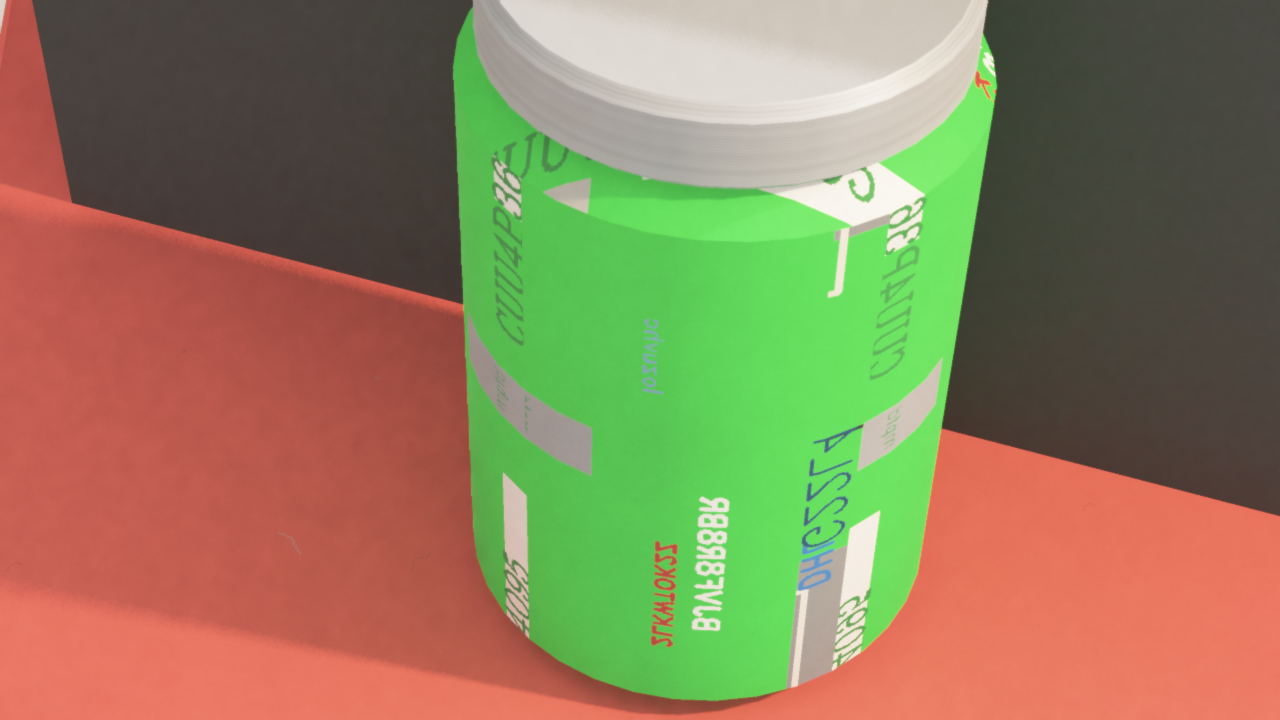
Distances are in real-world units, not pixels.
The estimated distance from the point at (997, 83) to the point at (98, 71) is 18.2 centimetres.
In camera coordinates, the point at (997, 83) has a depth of 38.8 centimetres.
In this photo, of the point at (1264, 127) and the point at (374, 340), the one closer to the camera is the point at (1264, 127).
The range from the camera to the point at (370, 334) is 46.1 centimetres.
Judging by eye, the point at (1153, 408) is 42.4 centimetres from the camera.
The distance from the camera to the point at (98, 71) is 45.9 centimetres.
